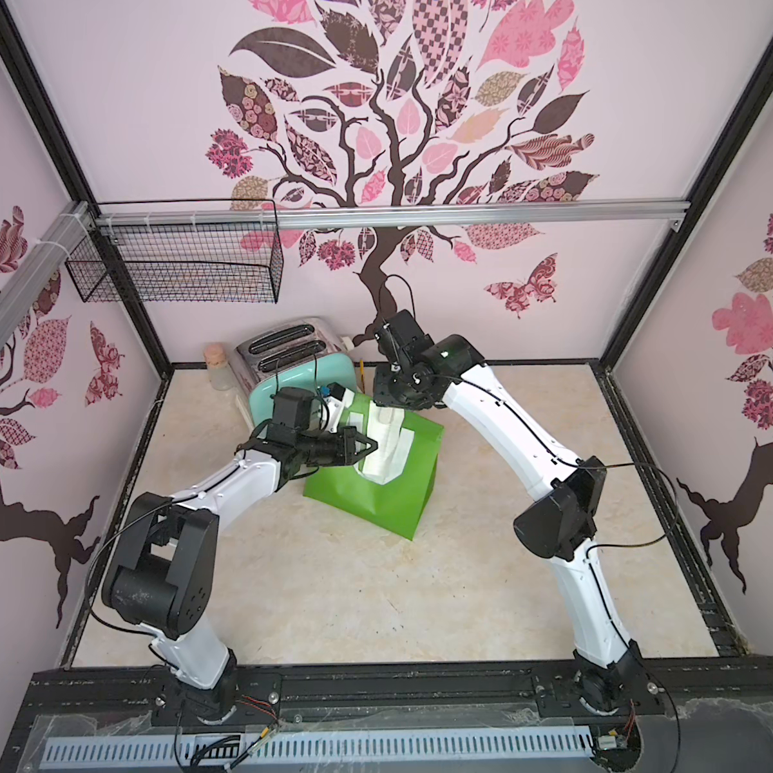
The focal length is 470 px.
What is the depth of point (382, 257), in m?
1.051
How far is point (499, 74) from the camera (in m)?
0.778
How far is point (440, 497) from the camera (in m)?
0.997
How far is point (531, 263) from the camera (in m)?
1.074
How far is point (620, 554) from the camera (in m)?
0.915
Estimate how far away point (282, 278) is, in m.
0.944
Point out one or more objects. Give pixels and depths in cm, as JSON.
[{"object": "black wire basket", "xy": [110, 263], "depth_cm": 97.8}, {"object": "small glass jar cork lid", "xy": [217, 354], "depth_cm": 110.5}, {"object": "mint green chrome toaster", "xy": [308, 352], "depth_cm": 100.4}]
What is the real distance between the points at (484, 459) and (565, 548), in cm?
47.3
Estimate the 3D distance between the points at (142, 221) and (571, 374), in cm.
104.6
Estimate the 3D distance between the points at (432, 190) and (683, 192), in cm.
50.5
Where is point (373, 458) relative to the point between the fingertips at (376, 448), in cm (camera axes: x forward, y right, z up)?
-0.5, -0.5, -1.8
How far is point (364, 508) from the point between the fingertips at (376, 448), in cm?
12.0
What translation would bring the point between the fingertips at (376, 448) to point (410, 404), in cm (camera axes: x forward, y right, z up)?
-9.3, 5.6, 8.2
